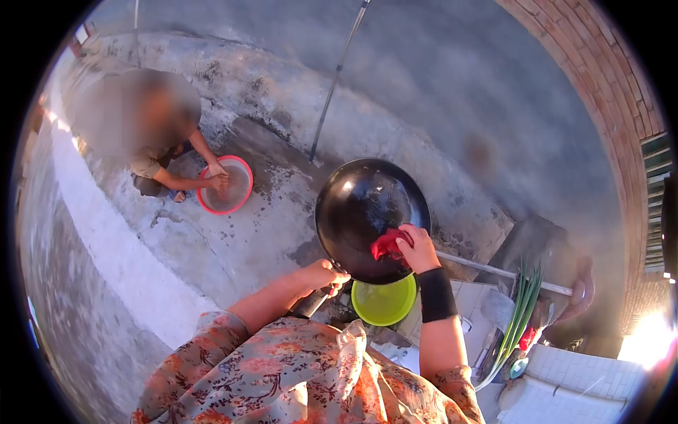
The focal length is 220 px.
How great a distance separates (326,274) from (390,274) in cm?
17.6

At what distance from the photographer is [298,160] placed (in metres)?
1.372

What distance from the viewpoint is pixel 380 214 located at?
57.4 cm

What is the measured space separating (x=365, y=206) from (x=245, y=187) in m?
0.863

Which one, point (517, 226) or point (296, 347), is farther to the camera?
point (517, 226)

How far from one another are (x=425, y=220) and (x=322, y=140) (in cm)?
100.1

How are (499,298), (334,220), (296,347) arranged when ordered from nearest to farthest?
(296,347)
(334,220)
(499,298)

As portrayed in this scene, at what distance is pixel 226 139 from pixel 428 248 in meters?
1.457

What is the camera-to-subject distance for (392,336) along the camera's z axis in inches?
44.79

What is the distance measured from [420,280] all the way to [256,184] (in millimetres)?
1152

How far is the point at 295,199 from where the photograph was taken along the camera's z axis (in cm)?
128.2

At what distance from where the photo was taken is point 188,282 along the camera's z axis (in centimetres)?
103.5

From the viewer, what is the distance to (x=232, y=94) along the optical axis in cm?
117.8

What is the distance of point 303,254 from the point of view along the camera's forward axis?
1.228 m

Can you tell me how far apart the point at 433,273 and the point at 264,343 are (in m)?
0.310

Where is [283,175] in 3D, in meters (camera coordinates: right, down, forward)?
(-0.416, -0.319, 1.293)

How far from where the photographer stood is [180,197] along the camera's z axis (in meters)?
1.051

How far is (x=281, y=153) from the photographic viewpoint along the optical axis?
1352mm

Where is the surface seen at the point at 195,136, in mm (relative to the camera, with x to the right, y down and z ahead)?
(-875, -512, 929)

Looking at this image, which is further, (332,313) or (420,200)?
(332,313)

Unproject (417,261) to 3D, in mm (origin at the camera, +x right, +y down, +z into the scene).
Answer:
(131, 69, 401)

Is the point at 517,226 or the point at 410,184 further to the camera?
the point at 517,226

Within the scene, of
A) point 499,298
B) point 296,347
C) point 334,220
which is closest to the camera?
point 296,347
